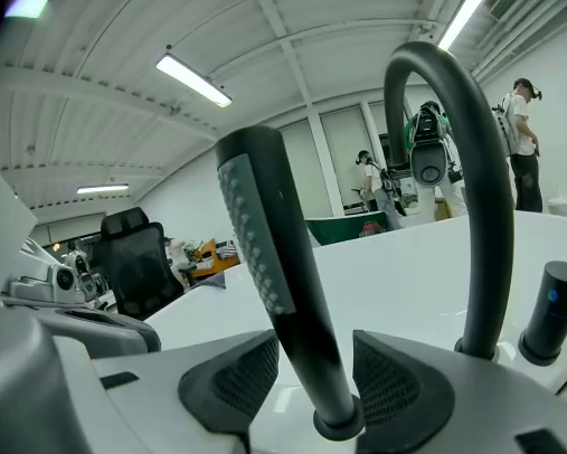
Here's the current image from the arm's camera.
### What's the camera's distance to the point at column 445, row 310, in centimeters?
50.9 cm

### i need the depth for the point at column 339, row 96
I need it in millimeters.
2731 mm

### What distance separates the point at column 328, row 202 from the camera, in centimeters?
318.5 cm

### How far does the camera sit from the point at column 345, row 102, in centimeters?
272.1 cm

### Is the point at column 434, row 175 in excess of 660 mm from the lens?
Yes

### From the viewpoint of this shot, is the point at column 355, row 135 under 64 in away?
No

